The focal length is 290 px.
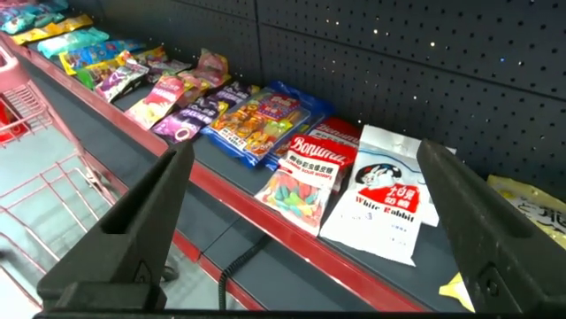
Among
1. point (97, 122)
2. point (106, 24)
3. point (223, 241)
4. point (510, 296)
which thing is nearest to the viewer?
point (510, 296)

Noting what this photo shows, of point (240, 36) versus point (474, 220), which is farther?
point (240, 36)

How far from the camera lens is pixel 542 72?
39.6cm

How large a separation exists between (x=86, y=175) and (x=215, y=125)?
82.8 cm

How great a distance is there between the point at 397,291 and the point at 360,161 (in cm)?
20.5

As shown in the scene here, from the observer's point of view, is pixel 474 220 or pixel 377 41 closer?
pixel 474 220

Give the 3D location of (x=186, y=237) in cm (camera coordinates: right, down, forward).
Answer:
(-30.4, 24.3, 91.3)

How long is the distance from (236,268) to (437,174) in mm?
811

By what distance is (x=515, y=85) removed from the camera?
424 millimetres

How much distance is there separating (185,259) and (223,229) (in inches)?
7.13

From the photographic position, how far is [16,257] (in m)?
0.967

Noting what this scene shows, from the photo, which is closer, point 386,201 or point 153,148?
point 386,201

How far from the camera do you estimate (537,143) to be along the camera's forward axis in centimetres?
45.1

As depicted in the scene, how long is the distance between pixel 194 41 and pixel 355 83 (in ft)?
1.720

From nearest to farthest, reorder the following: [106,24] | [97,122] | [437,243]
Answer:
[437,243] < [106,24] < [97,122]

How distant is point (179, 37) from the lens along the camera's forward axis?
88.5 cm

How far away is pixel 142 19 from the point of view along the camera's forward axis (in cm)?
96.1

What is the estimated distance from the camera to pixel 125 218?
0.280ft

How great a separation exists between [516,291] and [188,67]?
933 mm

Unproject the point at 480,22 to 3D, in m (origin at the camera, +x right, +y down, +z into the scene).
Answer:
(0.278, -0.194, 0.405)

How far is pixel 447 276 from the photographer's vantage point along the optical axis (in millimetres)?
403

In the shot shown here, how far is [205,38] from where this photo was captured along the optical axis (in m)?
0.809

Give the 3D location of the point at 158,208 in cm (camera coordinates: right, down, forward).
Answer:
(-4.0, 1.5, 9.3)
